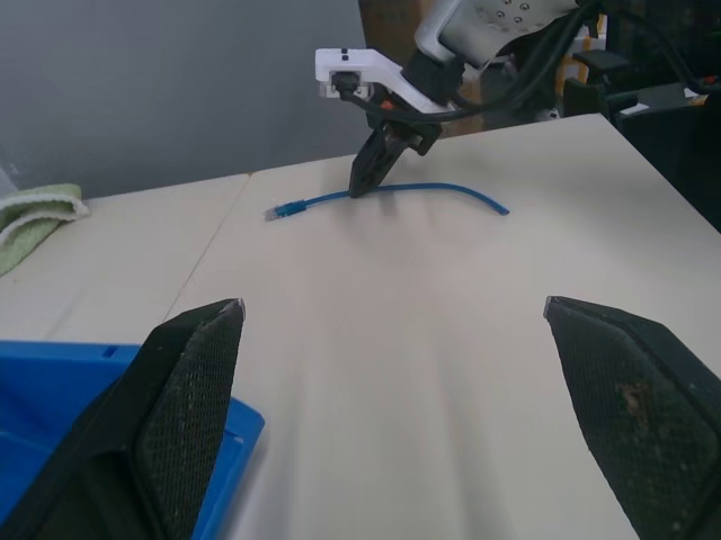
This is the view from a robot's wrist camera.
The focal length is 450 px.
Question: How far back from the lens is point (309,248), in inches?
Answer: I'd say 15.2 in.

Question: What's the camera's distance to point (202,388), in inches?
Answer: I'd estimate 3.0 in.

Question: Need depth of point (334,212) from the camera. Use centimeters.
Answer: Close to 42.2 cm.

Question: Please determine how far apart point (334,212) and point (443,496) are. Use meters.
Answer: My estimate is 0.276 m.

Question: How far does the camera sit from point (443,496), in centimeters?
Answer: The depth is 20.8 cm.

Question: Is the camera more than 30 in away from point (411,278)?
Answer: No.

